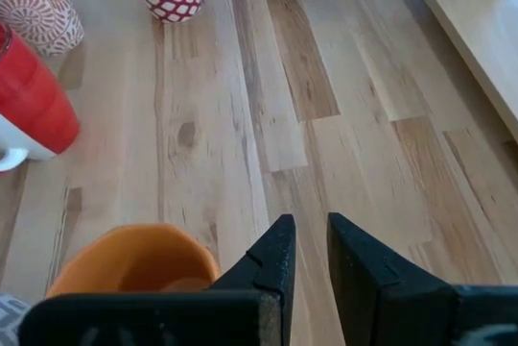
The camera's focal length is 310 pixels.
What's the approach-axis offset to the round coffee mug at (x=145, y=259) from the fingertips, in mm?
65 mm
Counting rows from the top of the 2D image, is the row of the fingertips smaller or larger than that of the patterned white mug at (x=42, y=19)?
Larger
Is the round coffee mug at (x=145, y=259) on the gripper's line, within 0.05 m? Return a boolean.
False
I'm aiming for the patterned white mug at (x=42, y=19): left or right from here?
Left
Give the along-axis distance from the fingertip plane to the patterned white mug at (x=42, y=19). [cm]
27.1 cm
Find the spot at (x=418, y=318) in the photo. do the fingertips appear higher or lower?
Higher
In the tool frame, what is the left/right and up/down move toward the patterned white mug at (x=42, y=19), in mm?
268 mm to the left, then 93 mm up
